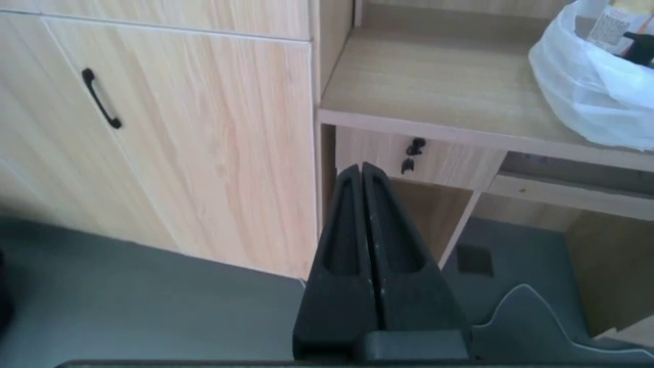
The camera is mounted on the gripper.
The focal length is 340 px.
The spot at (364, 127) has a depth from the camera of 49.2 cm.
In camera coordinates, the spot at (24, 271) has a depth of 95.9 cm.
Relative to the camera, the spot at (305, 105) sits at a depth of 48.9 cm.
